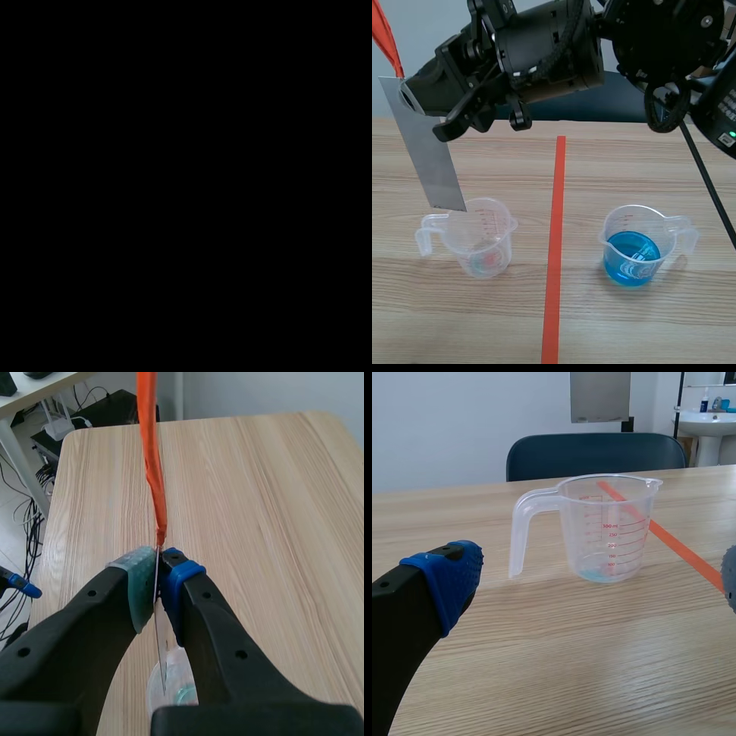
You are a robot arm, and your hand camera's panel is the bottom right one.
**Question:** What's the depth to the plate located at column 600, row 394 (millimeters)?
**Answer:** Approximately 1106 millimeters.

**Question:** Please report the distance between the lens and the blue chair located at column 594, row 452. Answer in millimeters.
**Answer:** Approximately 725 millimeters.

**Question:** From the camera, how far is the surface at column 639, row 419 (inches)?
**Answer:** Approximately 62.0 inches.

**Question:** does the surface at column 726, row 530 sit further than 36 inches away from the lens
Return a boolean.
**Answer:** False

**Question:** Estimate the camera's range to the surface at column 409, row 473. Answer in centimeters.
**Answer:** Approximately 112.7 centimeters.

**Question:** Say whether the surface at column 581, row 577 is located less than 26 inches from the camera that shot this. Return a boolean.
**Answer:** True

